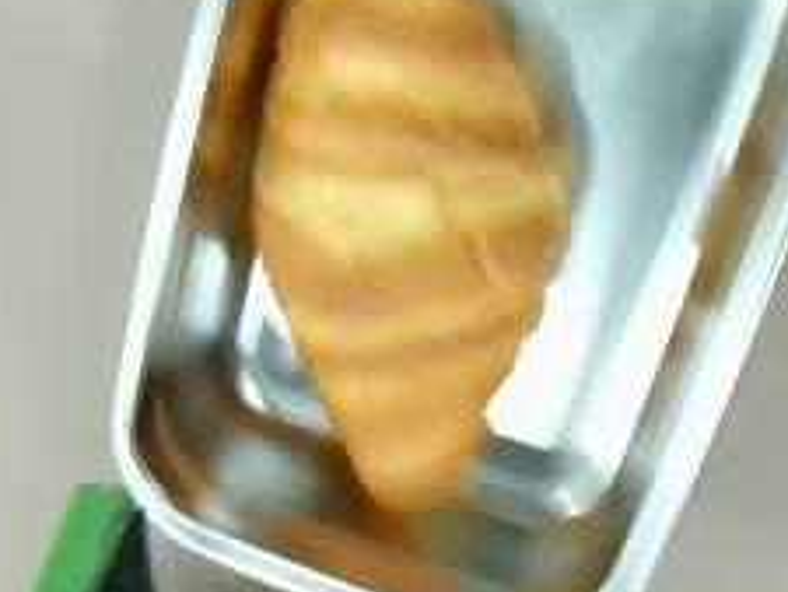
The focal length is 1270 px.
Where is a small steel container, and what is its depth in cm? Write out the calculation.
Pixel: (681, 12)
Opposite edges: (174, 119), (759, 314)
Apparent span = sqrt((759 - 174)^2 + (314 - 119)^2) = 617 px
Physical span: about 12.9 cm
Depth = focal length * physical span / apparent span = 1270 * 12.9 / 617 = 26.6 cm
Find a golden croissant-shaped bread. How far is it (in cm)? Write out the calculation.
Pixel: (411, 190)
Opposite edges: (255, 183), (560, 248)
Apparent span = sqrt((560 - 255)^2 + (248 - 183)^2) = 312 px
Physical span: about 7.0 cm
Depth = focal length * physical span / apparent span = 1270 * 7.0 / 312 = 28.5 cm
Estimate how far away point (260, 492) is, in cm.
30.6
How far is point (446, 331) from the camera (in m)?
0.277
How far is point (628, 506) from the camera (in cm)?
28.1
